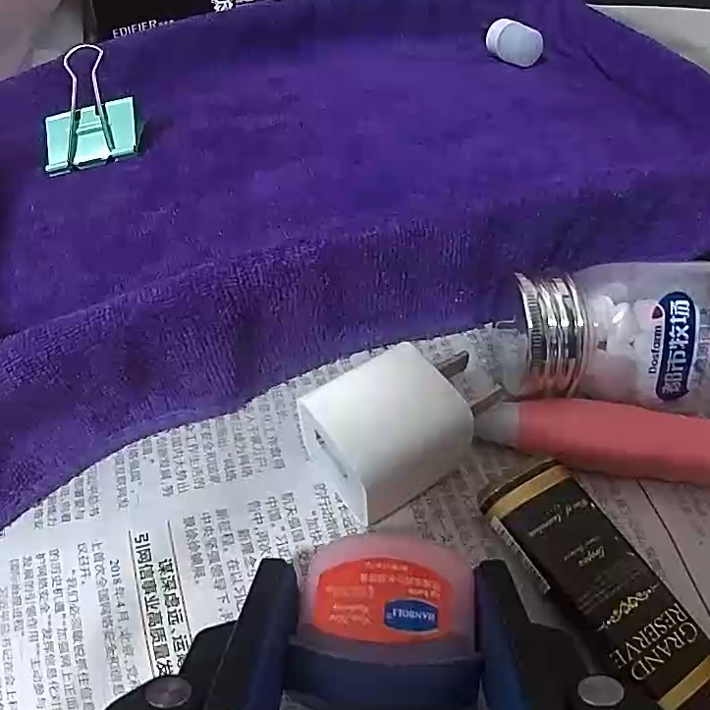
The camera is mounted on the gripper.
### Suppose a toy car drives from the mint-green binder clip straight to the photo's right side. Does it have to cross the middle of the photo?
Yes.

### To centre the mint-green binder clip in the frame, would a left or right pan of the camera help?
Left.

